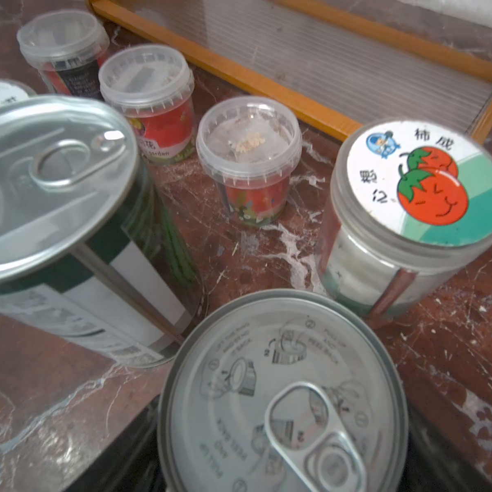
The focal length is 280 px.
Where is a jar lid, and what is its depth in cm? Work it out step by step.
Position in the image: (146, 79)
Edge pixels: (100, 85), (191, 73)
Size in the image = sqrt((191 - 100)**2 + (85 - 73)**2) = 92 px
Physical size ~ 6.7 cm
Depth = focal length * physical size / size in the image = 280 * 6.7 / 92 = 20.4 cm
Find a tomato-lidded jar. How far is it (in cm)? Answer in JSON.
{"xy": [420, 200], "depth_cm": 12.8}
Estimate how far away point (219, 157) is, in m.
0.174
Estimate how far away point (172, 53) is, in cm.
22.5
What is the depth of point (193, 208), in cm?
23.3
